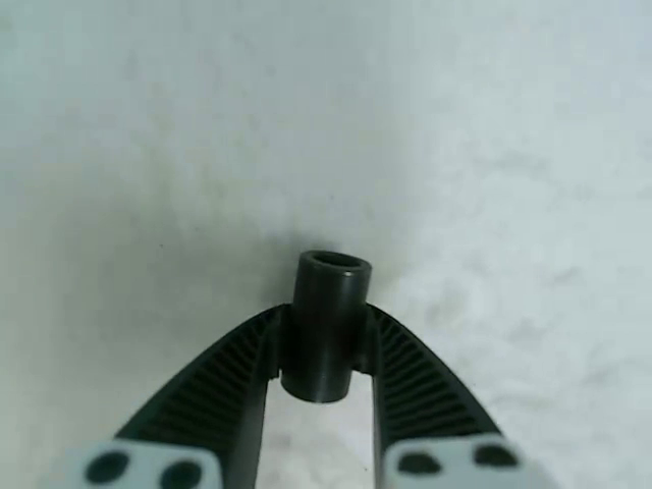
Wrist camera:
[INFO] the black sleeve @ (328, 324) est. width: 1.9 cm.
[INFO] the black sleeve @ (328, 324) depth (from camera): 11.4 cm.
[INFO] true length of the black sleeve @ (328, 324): 4.0 cm.
